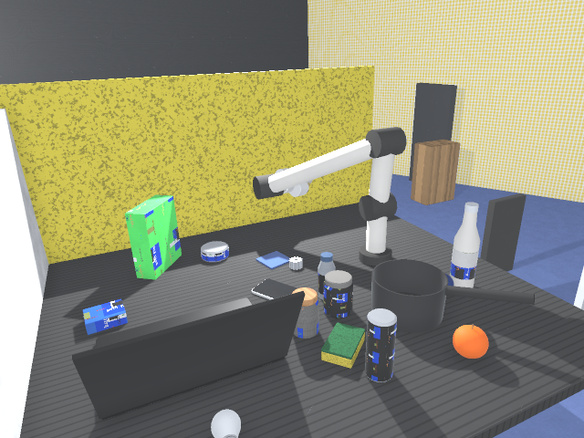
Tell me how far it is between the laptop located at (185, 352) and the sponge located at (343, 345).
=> 32.7 cm
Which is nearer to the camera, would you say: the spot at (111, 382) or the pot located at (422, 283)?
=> The spot at (111, 382)
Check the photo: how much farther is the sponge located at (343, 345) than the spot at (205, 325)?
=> 20.3 cm
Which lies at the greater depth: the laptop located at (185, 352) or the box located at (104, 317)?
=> The box
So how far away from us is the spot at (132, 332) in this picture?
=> 93.2 cm
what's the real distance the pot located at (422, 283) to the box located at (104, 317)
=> 76.4 cm
